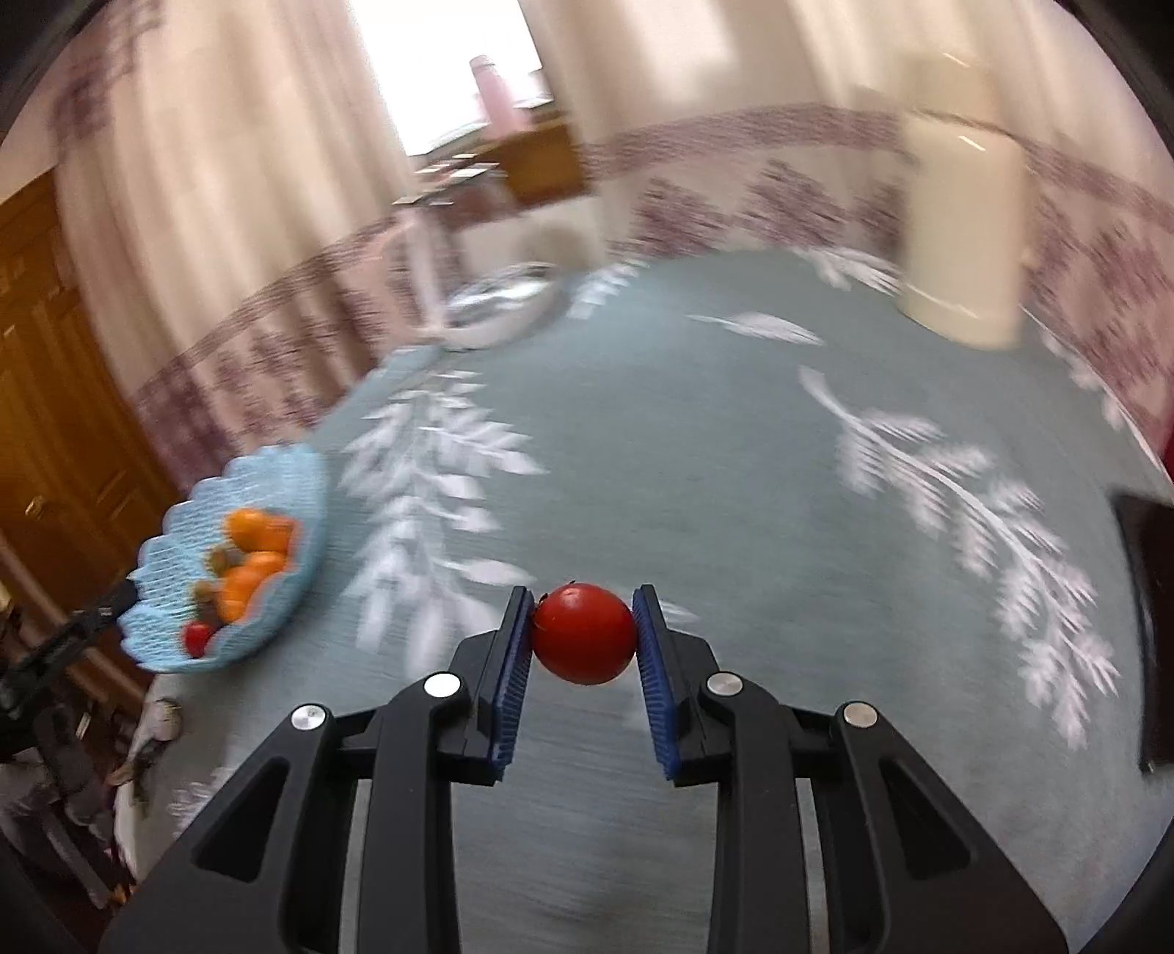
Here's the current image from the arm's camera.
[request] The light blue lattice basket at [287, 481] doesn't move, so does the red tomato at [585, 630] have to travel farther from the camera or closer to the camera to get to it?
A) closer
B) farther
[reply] B) farther
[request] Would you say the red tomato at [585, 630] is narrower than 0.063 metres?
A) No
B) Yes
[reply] B) Yes
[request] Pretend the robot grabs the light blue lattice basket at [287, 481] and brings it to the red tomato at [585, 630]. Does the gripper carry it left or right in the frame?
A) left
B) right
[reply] B) right
